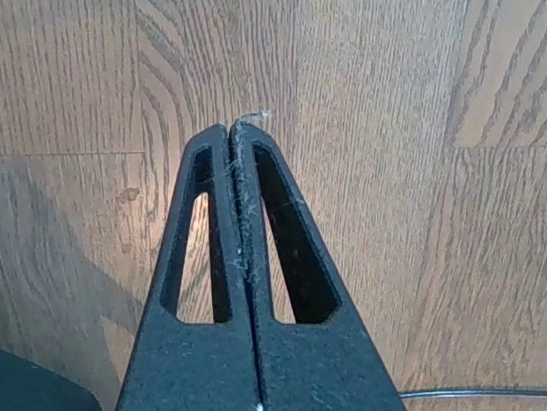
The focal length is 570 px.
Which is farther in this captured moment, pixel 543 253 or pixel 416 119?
pixel 543 253

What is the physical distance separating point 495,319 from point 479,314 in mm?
18

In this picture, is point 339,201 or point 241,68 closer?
point 241,68

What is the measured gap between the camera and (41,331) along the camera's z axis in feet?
1.78

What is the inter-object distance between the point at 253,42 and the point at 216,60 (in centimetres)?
3.2

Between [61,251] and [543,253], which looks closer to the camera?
[61,251]

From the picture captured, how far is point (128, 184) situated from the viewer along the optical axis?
481mm

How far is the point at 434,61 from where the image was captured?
46.0 centimetres

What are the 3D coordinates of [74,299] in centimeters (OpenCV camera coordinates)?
(-19.1, 9.0, 53.0)

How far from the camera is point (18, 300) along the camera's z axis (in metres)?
0.53

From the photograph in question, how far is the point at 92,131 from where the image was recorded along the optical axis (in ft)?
1.49

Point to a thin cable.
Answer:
(546, 393)

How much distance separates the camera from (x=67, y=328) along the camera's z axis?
1.791 feet

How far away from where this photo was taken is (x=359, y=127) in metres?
0.48

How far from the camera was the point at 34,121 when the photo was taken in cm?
44.5

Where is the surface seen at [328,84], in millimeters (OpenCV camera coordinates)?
(42, -95, 459)

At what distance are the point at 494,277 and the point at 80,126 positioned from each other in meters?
0.39

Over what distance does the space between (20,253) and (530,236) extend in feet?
1.50
